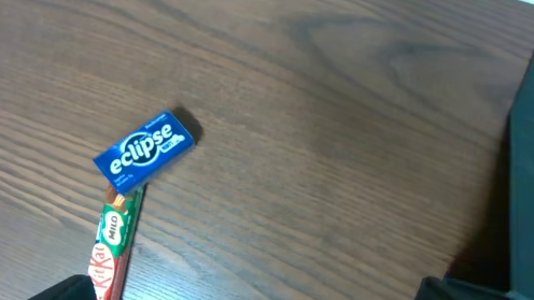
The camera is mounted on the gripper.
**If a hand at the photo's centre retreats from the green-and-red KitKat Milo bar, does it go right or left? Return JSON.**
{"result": "right"}

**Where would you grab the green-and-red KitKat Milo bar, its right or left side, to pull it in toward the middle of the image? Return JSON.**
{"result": "right"}

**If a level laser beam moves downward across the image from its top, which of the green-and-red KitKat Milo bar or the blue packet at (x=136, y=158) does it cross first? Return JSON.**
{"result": "the blue packet"}

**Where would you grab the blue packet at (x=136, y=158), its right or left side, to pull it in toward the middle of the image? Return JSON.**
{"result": "right"}

